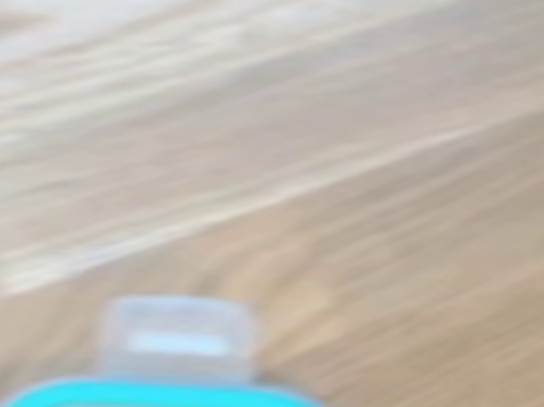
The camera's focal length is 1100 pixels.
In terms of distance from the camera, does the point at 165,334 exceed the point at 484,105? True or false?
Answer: False
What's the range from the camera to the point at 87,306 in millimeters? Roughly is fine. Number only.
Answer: 363
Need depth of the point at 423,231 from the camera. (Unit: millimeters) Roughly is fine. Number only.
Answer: 399
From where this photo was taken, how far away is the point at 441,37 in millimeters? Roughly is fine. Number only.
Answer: 429
